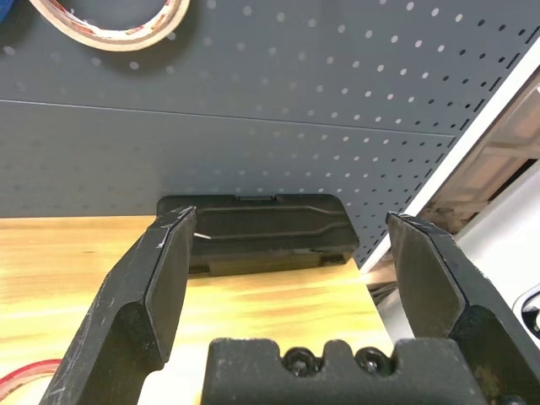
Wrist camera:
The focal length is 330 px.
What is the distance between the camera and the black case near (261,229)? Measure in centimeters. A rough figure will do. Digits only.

33

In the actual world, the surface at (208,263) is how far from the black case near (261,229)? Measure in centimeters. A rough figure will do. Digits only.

6

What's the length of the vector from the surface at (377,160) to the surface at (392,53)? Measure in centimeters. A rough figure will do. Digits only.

12

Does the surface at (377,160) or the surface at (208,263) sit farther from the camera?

surface at (377,160)

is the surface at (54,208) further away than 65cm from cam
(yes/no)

No.

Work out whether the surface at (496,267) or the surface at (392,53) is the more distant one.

surface at (496,267)

